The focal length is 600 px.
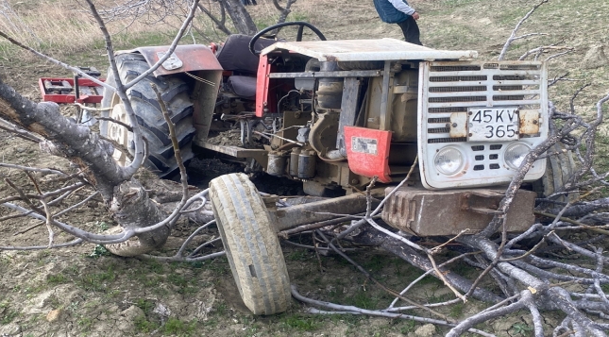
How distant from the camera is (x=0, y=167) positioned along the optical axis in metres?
5.39

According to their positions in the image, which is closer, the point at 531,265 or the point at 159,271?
the point at 531,265

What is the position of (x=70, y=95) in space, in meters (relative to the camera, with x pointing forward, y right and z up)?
(5.59, -2.17, 0.67)

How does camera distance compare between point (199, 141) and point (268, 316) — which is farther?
point (199, 141)

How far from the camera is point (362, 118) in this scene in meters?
3.73

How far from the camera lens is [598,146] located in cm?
565

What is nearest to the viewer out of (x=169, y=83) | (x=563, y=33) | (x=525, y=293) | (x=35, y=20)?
(x=525, y=293)

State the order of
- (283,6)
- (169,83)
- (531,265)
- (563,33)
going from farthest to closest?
1. (283,6)
2. (563,33)
3. (169,83)
4. (531,265)

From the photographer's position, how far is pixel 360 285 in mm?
3793

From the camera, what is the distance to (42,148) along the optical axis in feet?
10.5

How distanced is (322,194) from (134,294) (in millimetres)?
1593

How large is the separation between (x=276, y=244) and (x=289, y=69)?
184 centimetres

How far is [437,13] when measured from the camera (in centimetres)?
1364

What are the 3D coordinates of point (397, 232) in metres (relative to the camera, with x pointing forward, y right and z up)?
(3.80, 0.59, -0.40)

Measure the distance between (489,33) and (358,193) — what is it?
7950mm

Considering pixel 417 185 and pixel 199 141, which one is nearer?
pixel 417 185

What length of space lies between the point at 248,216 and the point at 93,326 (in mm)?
981

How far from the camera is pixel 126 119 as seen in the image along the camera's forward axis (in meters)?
5.20

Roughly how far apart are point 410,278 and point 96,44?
31.4 ft

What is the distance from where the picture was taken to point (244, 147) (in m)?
5.09

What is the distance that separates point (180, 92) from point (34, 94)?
4194mm

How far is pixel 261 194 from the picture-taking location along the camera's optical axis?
357 centimetres

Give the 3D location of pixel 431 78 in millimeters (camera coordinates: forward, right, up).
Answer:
(3251, 683, 484)
